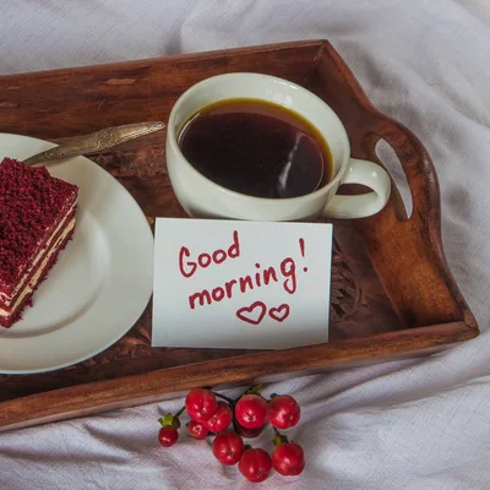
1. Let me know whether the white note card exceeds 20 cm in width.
nope
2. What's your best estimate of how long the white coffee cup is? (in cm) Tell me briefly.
Probably 13.5 cm.
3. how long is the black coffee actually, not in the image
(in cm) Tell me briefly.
About 9.3 cm, I think.
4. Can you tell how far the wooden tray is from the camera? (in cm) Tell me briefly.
Approximately 75.2 cm.
